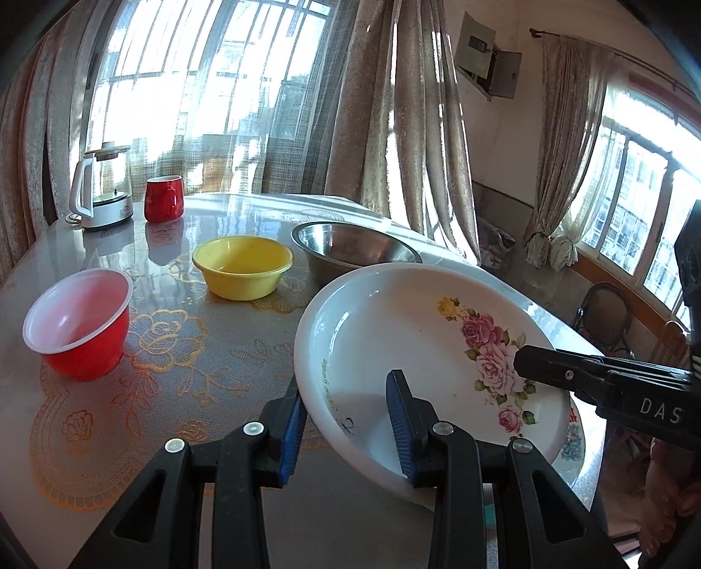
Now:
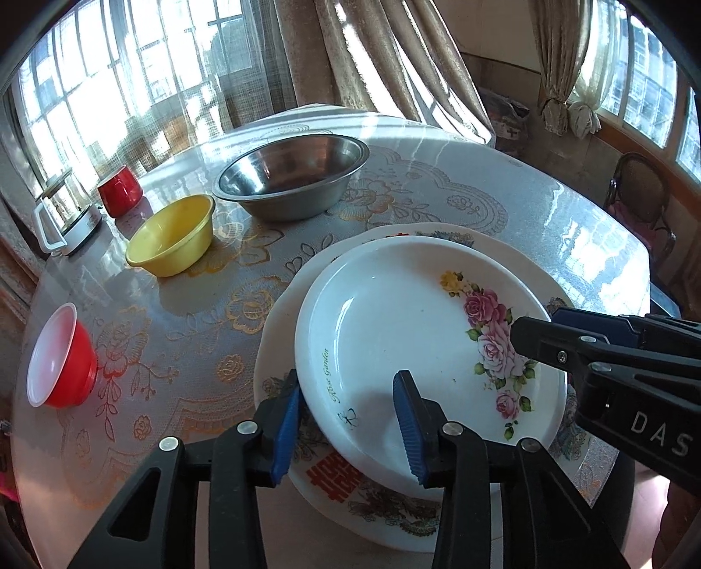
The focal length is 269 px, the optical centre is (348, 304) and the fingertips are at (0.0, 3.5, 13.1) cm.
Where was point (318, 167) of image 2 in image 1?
[372, 260]
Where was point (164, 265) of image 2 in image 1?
[230, 286]
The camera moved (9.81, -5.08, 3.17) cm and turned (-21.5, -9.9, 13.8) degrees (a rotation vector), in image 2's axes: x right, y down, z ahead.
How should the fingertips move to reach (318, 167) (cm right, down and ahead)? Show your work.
In image 1: (372, 260)
Lens distortion: noticeable, but triangulation still works here
With the camera's turn undone = (372, 260) rotated by (21.5, 9.9, -13.8) degrees = (400, 129)
Shift in x = 400 - 318 = 82 px
Pixels from centre = 400 - 348 = 52 px
Depth = (focal length * move right - pixels from centre * move ahead) / shift = (269 * 9.81 - 52 * 3.17) / 82 = (2638.89 - 164.84) / 82 = 2474.05 / 82 = 30.2 cm
Right of the camera ≈ -3.6 cm
Down from the camera ≈ -17.1 cm
Offset = (right, down, depth) - fingertips = (-3.6, -17.1, 30.2) - (0.0, 3.5, 13.1) = (-3.6, -20.6, 17.1) cm
If I closed now, would that point be between the fingertips? no
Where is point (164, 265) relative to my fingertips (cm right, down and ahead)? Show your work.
In image 1: (230, 286)
Lens distortion: too large to triangulate
Estimated depth ≈ 21.0 cm
Right of the camera ≈ -17.5 cm
Down from the camera ≈ -3.8 cm
Offset = (right, down, depth) - fingertips = (-17.5, -3.8, 21.0) - (0.0, 3.5, 13.1) = (-17.5, -7.3, 7.9) cm
If I closed now, would that point be between the fingertips? no
